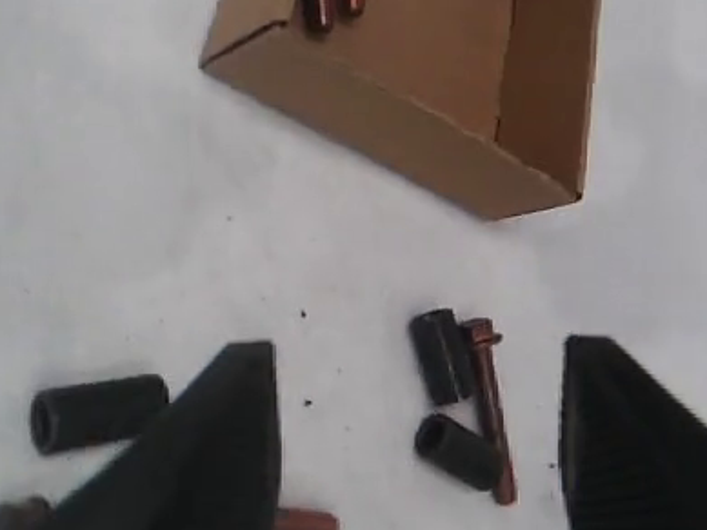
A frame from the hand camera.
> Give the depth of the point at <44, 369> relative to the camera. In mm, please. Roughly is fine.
264
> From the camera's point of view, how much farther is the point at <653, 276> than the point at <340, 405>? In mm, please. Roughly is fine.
134
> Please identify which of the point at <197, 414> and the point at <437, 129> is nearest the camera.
point at <197, 414>
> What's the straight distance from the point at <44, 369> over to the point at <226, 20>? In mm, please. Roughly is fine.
123
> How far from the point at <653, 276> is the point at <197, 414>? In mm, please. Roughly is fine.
402
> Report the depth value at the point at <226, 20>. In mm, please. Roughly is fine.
297
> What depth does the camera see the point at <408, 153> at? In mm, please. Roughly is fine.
333
